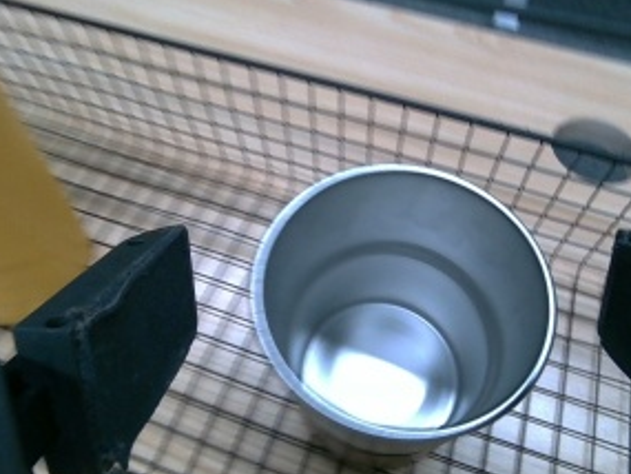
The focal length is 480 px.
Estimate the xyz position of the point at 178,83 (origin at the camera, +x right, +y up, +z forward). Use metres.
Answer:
(-0.083, 0.094, 0.300)

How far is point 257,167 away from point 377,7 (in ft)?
0.54

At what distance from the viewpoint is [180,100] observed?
0.951ft

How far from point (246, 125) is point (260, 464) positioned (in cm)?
17.6

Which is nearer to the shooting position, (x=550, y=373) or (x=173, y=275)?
(x=173, y=275)

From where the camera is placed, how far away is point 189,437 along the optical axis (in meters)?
0.19

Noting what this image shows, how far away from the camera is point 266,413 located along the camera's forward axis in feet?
0.62

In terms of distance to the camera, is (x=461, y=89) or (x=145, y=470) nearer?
(x=145, y=470)

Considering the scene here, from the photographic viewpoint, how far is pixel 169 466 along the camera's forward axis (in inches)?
7.25

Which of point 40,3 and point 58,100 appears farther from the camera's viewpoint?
point 40,3

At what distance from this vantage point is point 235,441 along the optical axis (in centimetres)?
18.6

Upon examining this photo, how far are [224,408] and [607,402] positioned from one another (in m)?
0.15

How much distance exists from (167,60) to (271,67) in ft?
0.48

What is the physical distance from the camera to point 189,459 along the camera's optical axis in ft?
0.60

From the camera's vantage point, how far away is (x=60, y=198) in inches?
7.86

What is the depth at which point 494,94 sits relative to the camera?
0.927ft

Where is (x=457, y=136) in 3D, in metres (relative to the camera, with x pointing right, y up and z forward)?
(0.080, 0.057, 0.266)

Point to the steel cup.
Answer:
(404, 306)
